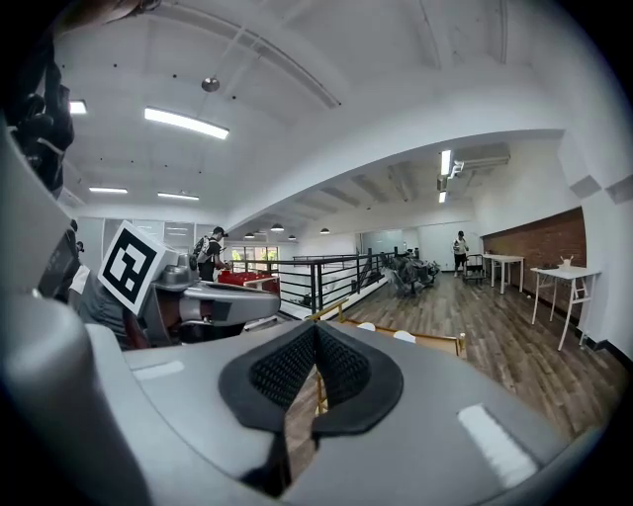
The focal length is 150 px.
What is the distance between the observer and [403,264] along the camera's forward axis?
4.804 m

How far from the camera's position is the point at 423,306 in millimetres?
2374

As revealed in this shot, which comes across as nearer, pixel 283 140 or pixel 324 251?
pixel 283 140

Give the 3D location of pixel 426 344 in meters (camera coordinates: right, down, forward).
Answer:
(0.496, 0.435, 0.514)

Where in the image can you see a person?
(209, 255)

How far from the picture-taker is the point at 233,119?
213.0cm

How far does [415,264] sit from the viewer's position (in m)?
3.565

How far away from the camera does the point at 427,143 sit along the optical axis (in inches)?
44.24

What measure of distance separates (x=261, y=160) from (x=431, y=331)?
477.1cm

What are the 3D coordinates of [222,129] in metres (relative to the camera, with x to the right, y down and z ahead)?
(-1.313, -1.644, 1.543)

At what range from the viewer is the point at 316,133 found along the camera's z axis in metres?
2.143

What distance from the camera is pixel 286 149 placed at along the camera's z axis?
2680 mm

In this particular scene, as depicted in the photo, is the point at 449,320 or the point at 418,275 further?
the point at 418,275

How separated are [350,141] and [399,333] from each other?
2173 mm

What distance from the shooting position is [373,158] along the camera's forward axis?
1.540 meters

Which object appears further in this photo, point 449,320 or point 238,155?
point 238,155

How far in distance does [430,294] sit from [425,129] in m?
3.403

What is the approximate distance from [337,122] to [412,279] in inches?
162.15
